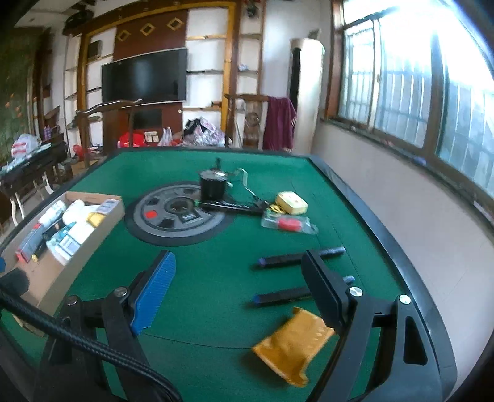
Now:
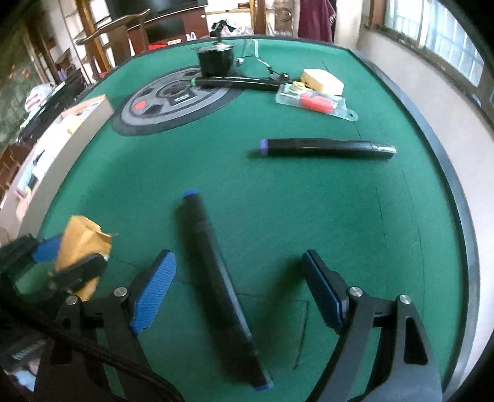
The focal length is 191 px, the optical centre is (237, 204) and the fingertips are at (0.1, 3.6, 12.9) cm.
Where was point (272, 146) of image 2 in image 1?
[267, 262]
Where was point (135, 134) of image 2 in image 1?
[154, 243]
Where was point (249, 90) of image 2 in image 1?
[240, 215]
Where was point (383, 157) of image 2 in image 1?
[337, 256]
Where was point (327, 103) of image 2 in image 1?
[297, 224]
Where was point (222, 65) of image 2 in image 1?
[218, 191]
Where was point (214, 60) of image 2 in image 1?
[214, 187]
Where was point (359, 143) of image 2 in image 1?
[320, 251]
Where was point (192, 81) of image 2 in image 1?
[195, 202]
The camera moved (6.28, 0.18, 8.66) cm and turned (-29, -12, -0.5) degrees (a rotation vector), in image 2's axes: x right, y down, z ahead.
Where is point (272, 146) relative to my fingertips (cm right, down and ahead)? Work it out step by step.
In image 1: (267, 262)
Lens distortion: small
Corrected for the turn = (267, 262) rotated by (29, 12, 0.5) degrees = (310, 164)
Disparity in x = 310 - 272 = 38 px
Pixels from centre = 310 - 237 = 73 px
Depth = (focal length · move right - pixels from centre · move ahead) / disparity = (191 · 6.28 - 73 · 8.66) / 38 = (1199.48 - 632.18) / 38 = 567.3 / 38 = 14.9 cm
Right of the camera ≈ 2.9 cm
Down from the camera ≈ -4.7 cm
Offset = (right, down, depth) - fingertips = (2.9, -4.7, 14.9) - (0.1, 3.6, 12.9) = (2.8, -8.3, 2.0) cm
If I closed now, would that point be between the fingertips? no
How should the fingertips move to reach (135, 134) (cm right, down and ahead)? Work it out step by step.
In image 1: (154, 243)
Lens distortion: too large to triangulate
Depth by eye ≈ 20.7 cm
Right of the camera ≈ -13.0 cm
Down from the camera ≈ -8.9 cm
Offset = (right, down, depth) - fingertips = (-13.0, -8.9, 20.7) - (0.1, 3.6, 12.9) = (-13.1, -12.5, 7.8) cm
If I closed now, would that point be between the fingertips? no
